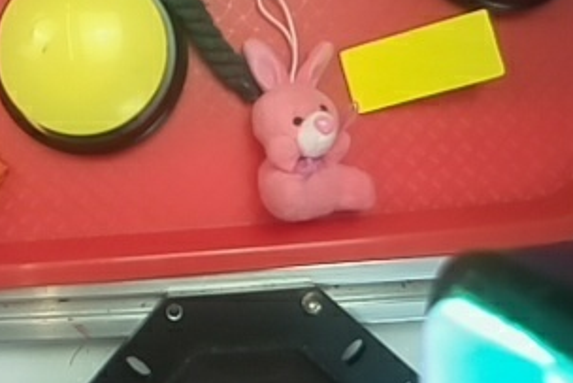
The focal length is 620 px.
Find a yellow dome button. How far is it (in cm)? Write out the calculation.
Pixel: (85, 48)
Edge pixels: (10, 97), (156, 0)
Apparent size = √((156 − 10)² + (97 − 0)²) = 175 px
True size ≈ 7.5 cm
Distance = focal length × true size ÷ apparent size = 620 × 7.5 ÷ 175 = 26.6 cm
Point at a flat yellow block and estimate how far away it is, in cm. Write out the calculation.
Pixel: (423, 61)
Edge pixels: (347, 86), (497, 41)
Apparent size = √((497 − 347)² + (86 − 41)²) = 157 px
True size ≈ 6.8 cm
Distance = focal length × true size ÷ apparent size = 620 × 6.8 ÷ 157 = 26.9 cm
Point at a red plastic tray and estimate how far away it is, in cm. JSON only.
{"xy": [189, 225], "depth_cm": 29.4}
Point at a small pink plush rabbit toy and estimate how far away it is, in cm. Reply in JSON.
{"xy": [300, 140], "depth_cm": 26.0}
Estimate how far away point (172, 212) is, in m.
0.294
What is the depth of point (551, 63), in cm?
30.0
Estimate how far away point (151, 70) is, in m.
0.265
